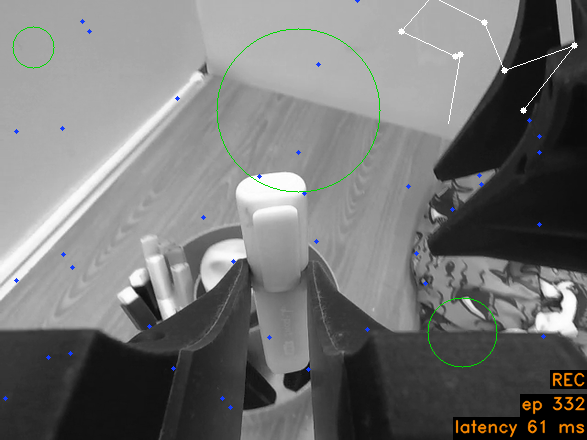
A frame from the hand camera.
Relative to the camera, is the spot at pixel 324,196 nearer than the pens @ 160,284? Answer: no
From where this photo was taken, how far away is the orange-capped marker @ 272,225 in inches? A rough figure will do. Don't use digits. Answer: five inches
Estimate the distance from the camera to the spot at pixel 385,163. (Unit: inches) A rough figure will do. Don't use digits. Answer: twenty inches
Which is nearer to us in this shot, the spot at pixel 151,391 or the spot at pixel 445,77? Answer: the spot at pixel 151,391
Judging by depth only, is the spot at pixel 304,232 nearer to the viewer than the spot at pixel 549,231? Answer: yes
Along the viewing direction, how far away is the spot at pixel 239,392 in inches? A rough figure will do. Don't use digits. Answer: four inches
